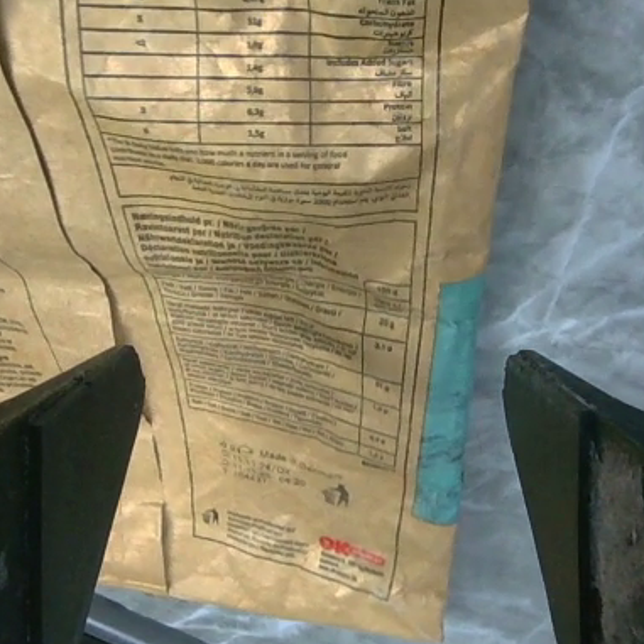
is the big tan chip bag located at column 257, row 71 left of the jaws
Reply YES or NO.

YES

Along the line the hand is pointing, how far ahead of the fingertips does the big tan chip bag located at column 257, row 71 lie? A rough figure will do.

3 cm

